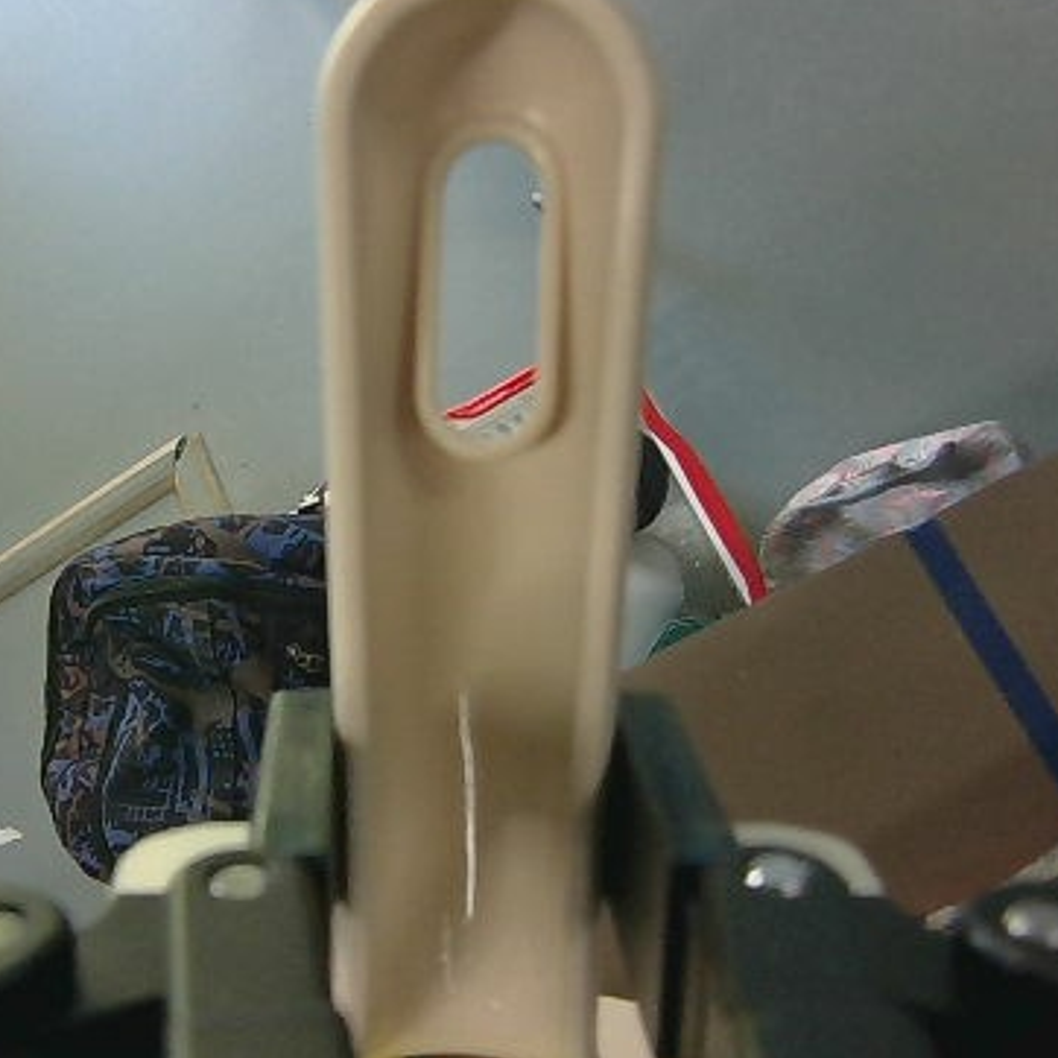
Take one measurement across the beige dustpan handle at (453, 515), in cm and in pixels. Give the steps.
Actual size ~ 3.0 cm
Opposite edges: (334, 515), (629, 515)
Size in pixels = 629 - 334 = 295 px
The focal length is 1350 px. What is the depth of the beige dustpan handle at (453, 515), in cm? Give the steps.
Distance from the camera = focal length * actual size / size in pixels = 1350 * 3.0 / 295 = 13.7 cm
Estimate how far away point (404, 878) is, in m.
0.154
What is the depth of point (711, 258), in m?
1.301
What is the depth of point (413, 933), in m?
0.158
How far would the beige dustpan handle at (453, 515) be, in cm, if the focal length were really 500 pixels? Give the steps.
Distance from the camera = focal length * actual size / size in pixels = 500 * 3.0 / 295 = 5.1 cm
